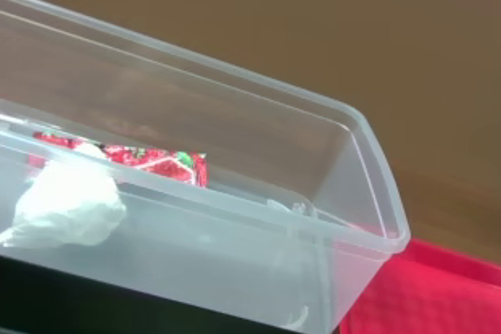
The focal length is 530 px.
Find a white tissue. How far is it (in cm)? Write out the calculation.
Pixel: (70, 210)
Edge pixels: (16, 204), (123, 204)
Size in pixels = 123 − 16 = 107 px
Physical size ≈ 5.3 cm
Depth = focal length × physical size / size in pixels = 530 × 5.3 / 107 = 26.3 cm
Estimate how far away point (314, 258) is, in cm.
27.8
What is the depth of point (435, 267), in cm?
46.4
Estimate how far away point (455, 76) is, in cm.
60.4
